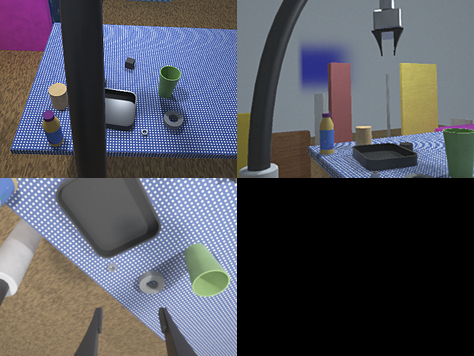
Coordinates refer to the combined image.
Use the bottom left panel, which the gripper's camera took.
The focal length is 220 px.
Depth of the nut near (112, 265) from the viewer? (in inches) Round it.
21 in
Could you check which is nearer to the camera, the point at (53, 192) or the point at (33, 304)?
the point at (53, 192)
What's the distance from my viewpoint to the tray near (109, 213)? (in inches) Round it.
18 in
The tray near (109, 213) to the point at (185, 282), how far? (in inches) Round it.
11 in
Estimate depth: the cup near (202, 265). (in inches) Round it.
17 in
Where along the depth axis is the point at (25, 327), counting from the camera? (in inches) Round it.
74 in
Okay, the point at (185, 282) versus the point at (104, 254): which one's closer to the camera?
the point at (104, 254)
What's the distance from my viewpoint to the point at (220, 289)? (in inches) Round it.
18 in
